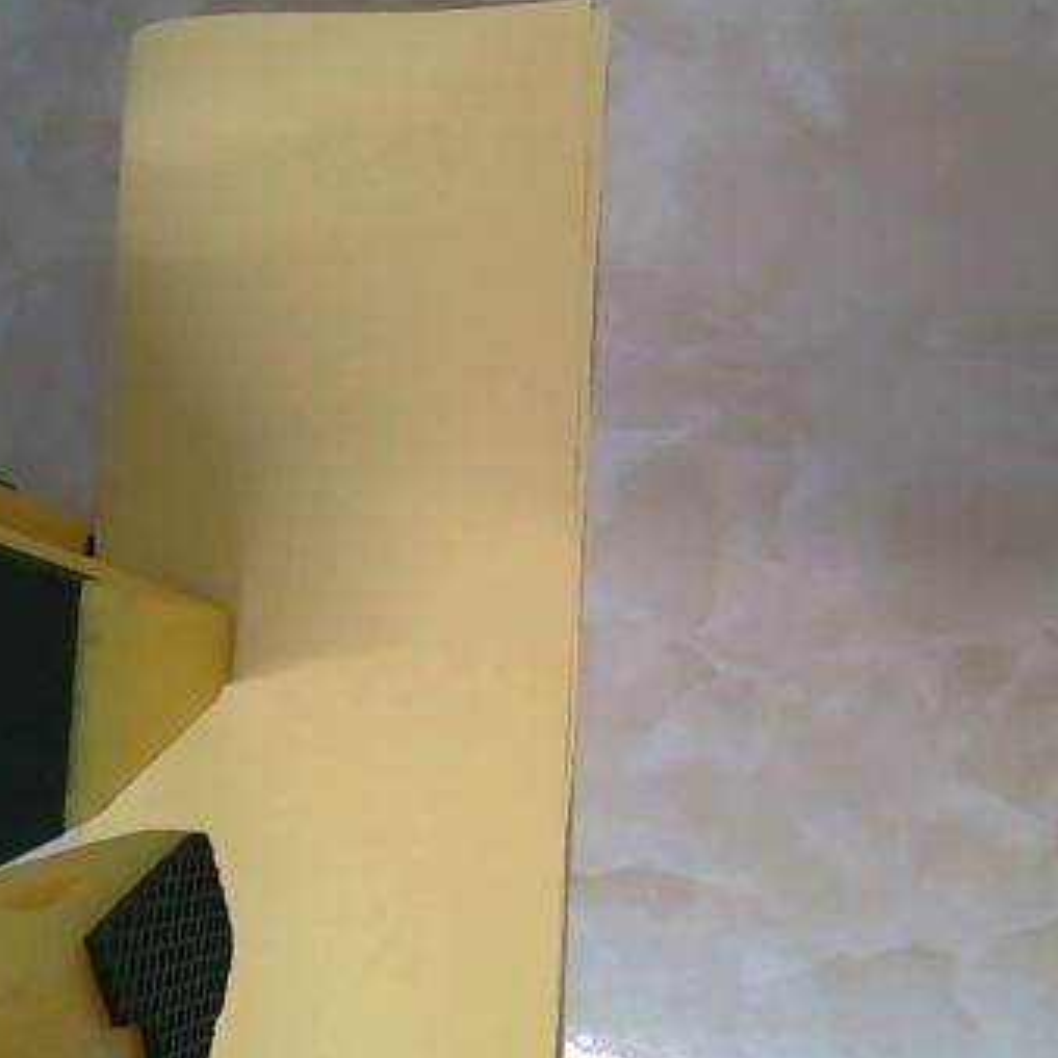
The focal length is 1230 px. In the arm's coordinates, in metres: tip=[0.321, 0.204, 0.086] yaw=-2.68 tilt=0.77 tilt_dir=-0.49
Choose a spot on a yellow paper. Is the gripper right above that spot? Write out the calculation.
Yellow paper: pixel (354, 273)
Going straight down, the gripper lands at: (953, 777)
Offset right in the image ≈ -0.104 m
Offset up in the image ≈ 0.081 m
Image right, in the arm's axes = (cos(yaw), sin(yaw)) = (cos(-2.68), sin(-2.68)) = (-0.895, -0.445)
Image up, in the arm's axes = (-sin(yaw), cos(yaw)) = (0.445, -0.895)
Move = offset right × image right + offset up × image up = -0.104 × (-0.895, -0.445) + 0.081 × (0.445, -0.895) = (0.129, -0.026) m
Target = tip + move = (0.321, 0.204) + (0.129, -0.026) = (0.450, 0.178) m
Length of the move = √(0.129² + (-0.026)²) = 0.132 m
Lined up (within 0.02 m)? 0.132 ≥ 0.02, so no
